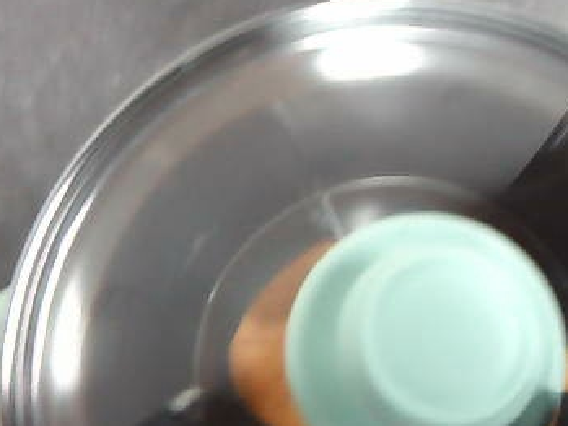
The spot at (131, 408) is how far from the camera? 16.6 cm
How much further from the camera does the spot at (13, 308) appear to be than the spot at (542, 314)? 4.1 cm
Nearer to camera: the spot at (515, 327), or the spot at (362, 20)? the spot at (515, 327)
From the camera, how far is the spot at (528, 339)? 10.5 cm
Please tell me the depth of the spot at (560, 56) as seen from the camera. 16.5 cm
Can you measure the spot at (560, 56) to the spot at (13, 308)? 12.9 cm
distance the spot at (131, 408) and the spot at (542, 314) 9.5 cm
